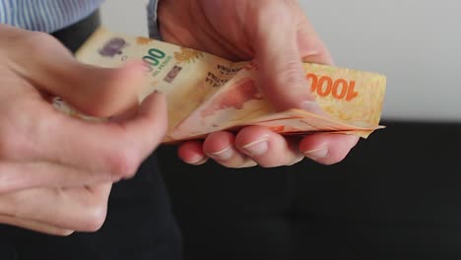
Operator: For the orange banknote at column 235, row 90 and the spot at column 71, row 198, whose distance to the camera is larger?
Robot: orange banknote at column 235, row 90
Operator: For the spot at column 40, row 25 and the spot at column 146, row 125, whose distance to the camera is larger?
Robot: spot at column 40, row 25
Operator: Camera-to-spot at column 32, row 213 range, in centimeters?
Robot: 27.7
